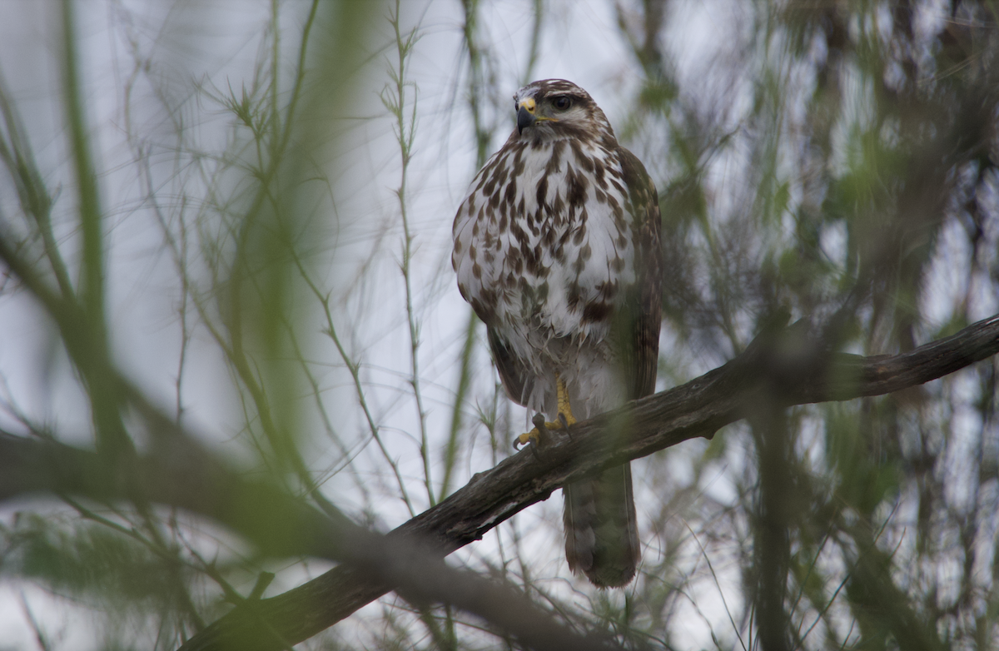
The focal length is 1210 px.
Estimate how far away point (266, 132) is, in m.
0.47
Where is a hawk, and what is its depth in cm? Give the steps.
Location: (568, 290)
Endpoints: (544, 83), (603, 586)
Span in pixels = √((603 − 544)² + (586 − 83)²) = 506 px
Physical span ≈ 46.0 cm
Depth = focal length × physical span / span in pixels = 1210 × 46.0 / 506 = 110.0 cm
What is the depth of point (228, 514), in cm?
49.0
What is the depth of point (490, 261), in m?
1.09
